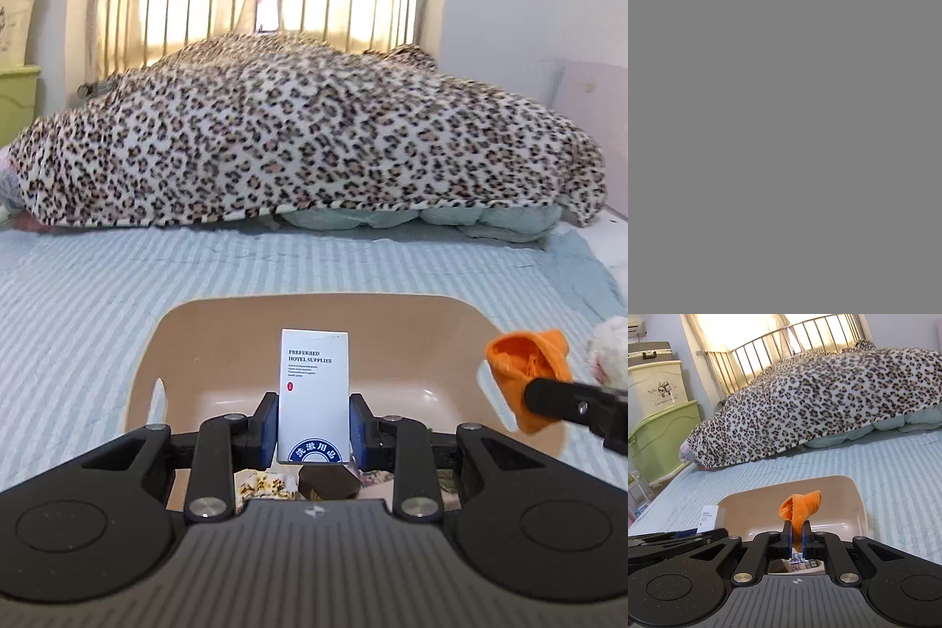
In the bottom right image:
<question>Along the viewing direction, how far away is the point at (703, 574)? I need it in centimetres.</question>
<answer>about 5cm</answer>
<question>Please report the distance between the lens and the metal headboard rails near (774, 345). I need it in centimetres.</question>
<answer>about 162cm</answer>
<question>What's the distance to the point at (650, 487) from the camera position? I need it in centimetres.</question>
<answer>about 116cm</answer>
